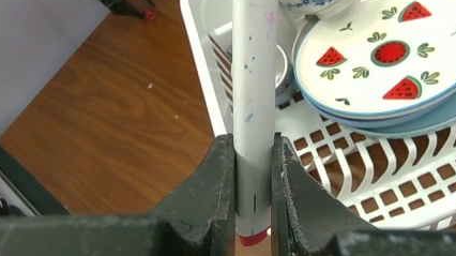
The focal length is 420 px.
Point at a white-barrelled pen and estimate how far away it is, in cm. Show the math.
Pixel: (252, 45)
Edge pixels: (232, 64), (275, 64)
Size in the image = 275 - 232 = 43 px
Real size ~ 1.2 cm
Depth = focal length * real size / size in the image = 420 * 1.2 / 43 = 11.7 cm
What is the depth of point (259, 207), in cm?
13.0
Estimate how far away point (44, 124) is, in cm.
71.4
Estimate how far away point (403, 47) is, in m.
0.449
